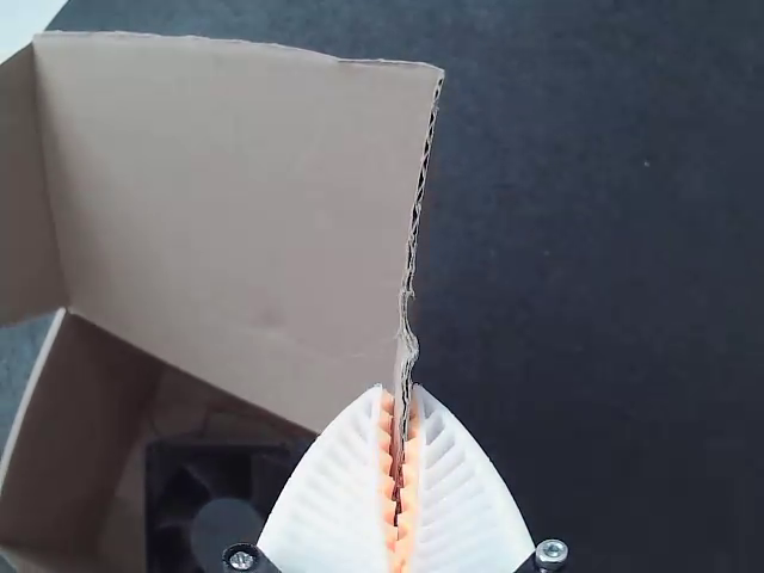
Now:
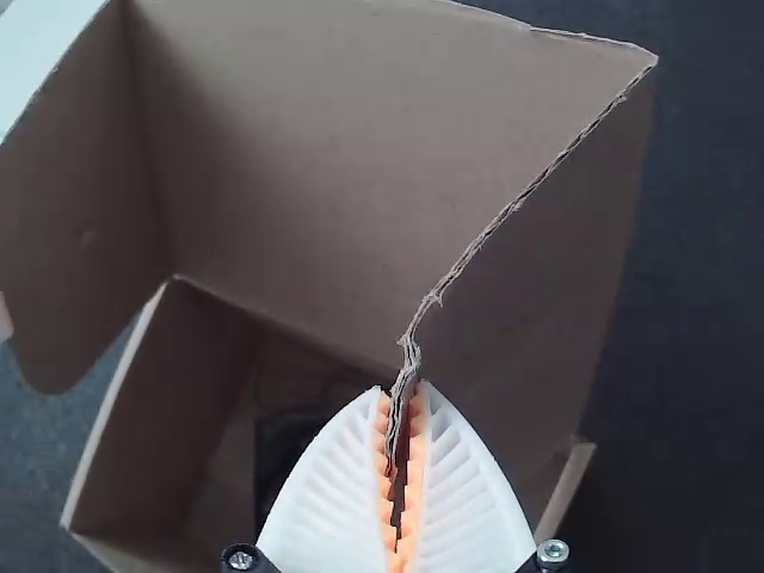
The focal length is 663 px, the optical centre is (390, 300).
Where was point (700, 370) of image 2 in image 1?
[562, 390]
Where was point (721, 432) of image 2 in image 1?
[589, 450]
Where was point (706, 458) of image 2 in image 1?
[574, 477]
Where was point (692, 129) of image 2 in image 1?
[556, 147]
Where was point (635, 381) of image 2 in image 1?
[494, 404]
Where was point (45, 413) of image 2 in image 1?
out of view
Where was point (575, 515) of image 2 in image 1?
hidden
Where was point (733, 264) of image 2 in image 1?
[597, 280]
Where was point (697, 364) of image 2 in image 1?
[560, 384]
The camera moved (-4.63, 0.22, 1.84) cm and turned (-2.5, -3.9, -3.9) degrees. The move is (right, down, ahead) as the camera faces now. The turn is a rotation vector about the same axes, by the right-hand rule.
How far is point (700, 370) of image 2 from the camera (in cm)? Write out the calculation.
In image 1: (562, 390)
Lens distortion: too large to triangulate
Estimated depth ≈ 27.5 cm
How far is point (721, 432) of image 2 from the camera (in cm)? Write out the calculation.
In image 1: (589, 450)
Lens distortion: too large to triangulate
Estimated depth ≈ 26.2 cm
